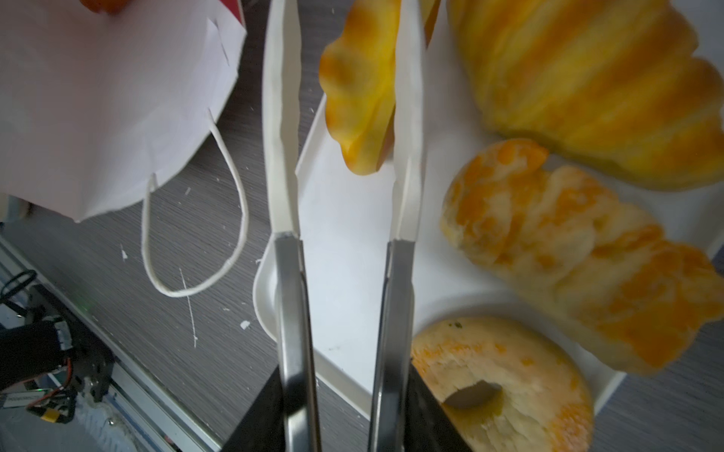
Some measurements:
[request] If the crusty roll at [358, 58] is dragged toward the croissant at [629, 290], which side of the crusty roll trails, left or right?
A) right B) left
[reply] B)
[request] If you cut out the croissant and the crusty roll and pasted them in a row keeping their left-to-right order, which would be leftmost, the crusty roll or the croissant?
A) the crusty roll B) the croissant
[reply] A)
